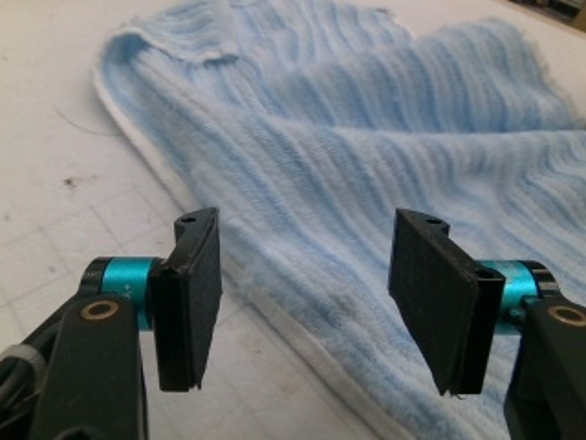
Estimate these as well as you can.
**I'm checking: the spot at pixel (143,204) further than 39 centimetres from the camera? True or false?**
False.

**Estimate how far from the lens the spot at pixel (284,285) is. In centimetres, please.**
It's about 14.0 centimetres away.

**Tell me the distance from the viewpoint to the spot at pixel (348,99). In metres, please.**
It's roughly 0.208 metres from the lens.

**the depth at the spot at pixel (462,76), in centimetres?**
22.1 centimetres or so.

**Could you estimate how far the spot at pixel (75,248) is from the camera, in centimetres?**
Roughly 14.1 centimetres.

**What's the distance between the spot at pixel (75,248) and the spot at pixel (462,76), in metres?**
That's roughly 0.209 metres.

